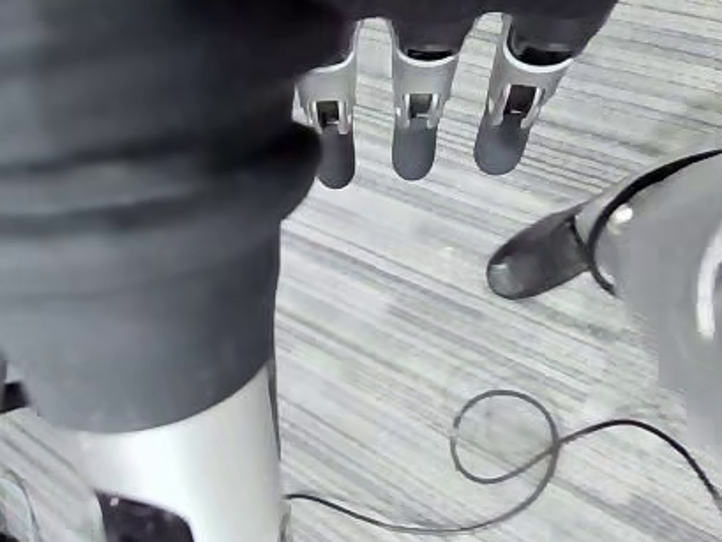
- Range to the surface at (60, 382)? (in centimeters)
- 6.7 cm
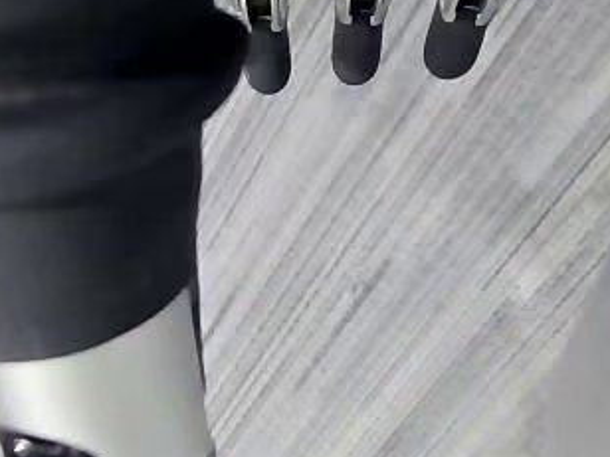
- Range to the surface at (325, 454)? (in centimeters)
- 76.9 cm
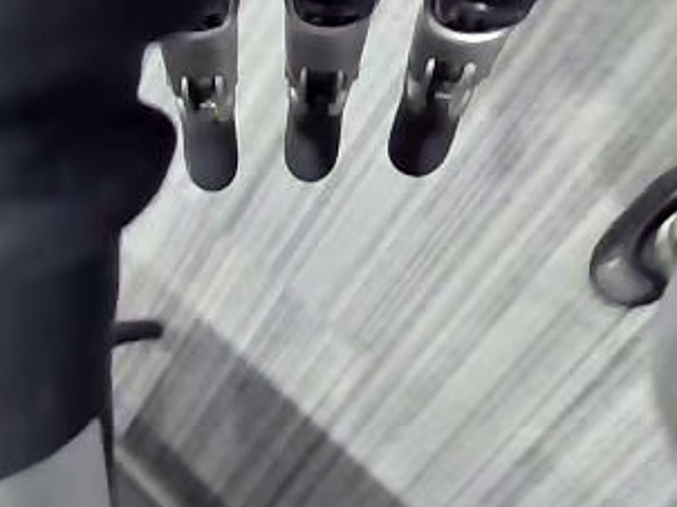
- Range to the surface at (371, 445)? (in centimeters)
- 64.2 cm
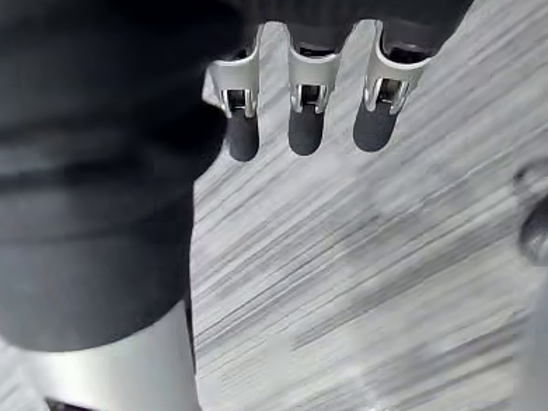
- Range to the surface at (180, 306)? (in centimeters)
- 8.3 cm
